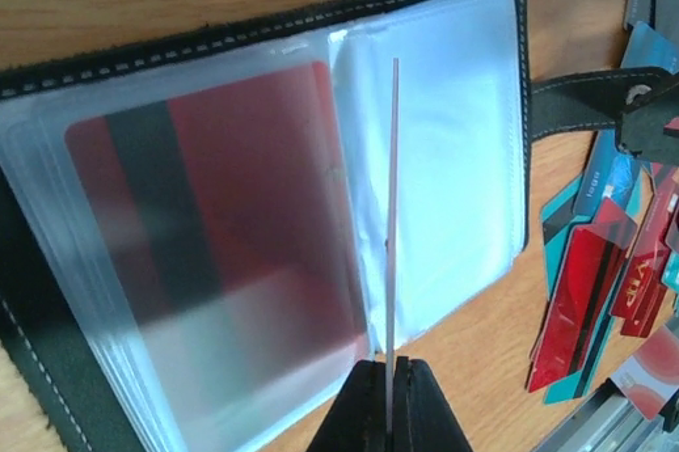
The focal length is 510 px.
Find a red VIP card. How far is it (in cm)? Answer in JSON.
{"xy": [598, 245], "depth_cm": 25.0}
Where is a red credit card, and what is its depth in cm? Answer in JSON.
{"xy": [648, 258], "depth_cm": 30.1}
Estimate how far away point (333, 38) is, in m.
0.114
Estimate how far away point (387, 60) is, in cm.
12.4
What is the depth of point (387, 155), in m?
0.132
